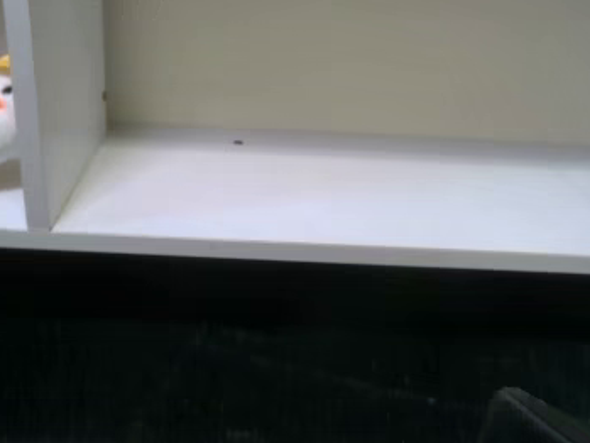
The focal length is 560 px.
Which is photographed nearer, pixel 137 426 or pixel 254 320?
pixel 137 426

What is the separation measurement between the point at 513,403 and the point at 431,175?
336mm

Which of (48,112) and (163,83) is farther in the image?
(163,83)

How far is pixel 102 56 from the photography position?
0.41 m

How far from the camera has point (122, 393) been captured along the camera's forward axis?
0.32 m

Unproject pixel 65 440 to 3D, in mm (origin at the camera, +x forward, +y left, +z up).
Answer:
(282, 123, -118)

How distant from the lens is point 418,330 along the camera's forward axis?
40.5 centimetres

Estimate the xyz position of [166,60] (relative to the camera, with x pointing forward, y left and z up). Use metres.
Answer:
(0.438, 0.104, 0.131)

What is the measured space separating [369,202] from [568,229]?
0.392 feet

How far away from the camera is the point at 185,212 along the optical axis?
327mm

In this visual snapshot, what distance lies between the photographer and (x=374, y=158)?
437 mm

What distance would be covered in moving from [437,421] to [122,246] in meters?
0.20

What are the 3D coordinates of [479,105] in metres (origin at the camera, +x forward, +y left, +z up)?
(0.485, -0.151, 0.097)

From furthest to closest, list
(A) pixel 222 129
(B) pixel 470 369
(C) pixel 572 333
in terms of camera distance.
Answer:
(A) pixel 222 129 > (C) pixel 572 333 > (B) pixel 470 369

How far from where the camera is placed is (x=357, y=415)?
0.33 meters

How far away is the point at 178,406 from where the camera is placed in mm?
314

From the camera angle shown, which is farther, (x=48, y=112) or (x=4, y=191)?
(x=4, y=191)

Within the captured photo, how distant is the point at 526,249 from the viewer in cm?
32.5

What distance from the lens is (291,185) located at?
377 millimetres

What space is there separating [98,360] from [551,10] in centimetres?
42.4

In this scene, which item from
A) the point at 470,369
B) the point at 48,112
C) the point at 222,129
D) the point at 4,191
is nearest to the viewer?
the point at 48,112

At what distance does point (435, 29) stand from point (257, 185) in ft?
0.66

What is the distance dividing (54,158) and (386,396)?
0.789 ft
